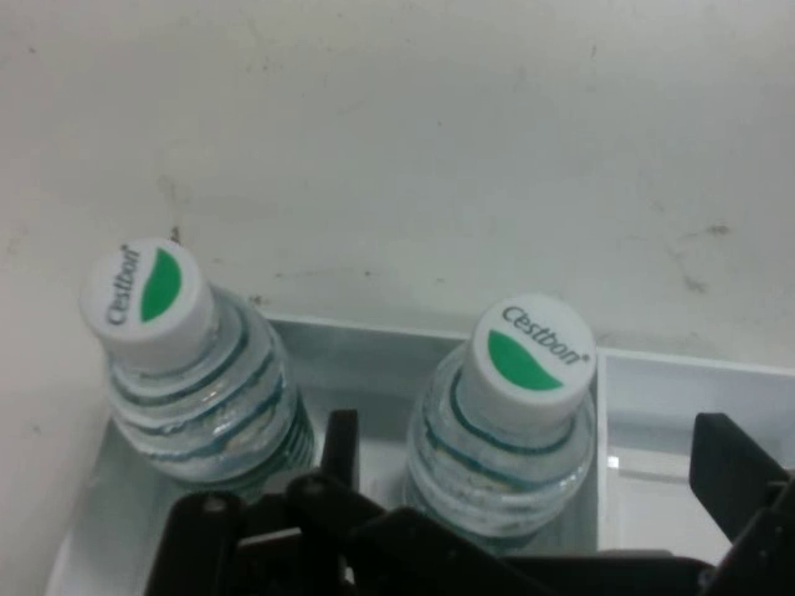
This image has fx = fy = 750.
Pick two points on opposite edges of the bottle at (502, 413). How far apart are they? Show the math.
True size ≈ 5.5 cm
Opposite edges: (435, 375), (589, 463)
Size in pixels = √((589 − 435)² + (463 − 375)²) = 177 px
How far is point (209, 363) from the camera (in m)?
0.215
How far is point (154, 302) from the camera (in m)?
0.194
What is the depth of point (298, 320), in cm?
31.8
